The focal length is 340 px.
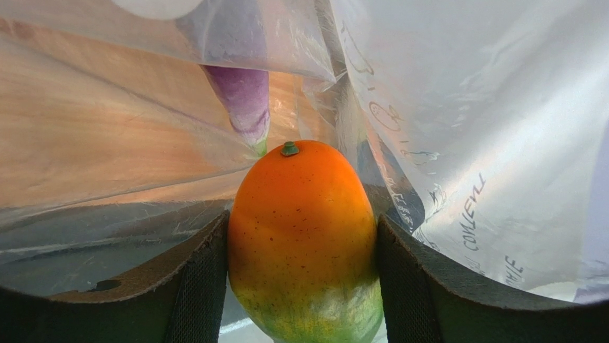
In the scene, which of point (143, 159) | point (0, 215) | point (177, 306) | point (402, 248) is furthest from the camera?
point (143, 159)

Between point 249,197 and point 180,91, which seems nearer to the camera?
point 249,197

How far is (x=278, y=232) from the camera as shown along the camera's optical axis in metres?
0.121

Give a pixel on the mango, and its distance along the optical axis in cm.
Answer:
(306, 242), 11.9 cm

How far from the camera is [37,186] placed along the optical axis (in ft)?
0.775

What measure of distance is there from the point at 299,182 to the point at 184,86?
0.208 m

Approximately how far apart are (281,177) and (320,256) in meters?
0.033

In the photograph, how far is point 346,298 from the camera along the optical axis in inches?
4.74

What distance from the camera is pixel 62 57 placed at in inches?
9.03

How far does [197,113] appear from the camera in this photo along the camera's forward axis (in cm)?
30.7

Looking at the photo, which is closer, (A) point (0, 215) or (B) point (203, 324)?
(B) point (203, 324)

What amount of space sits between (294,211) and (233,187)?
244 millimetres

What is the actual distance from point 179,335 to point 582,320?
0.082 m

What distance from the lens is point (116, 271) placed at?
0.289 m

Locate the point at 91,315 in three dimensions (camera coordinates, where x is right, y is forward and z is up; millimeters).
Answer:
(-32, 51, -22)

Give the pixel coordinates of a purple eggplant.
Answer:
(242, 100)

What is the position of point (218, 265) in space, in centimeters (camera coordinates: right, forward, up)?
(-3.0, 11.8, -3.3)

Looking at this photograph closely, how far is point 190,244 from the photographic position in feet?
0.358

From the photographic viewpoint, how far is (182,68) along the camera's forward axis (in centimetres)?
28.8
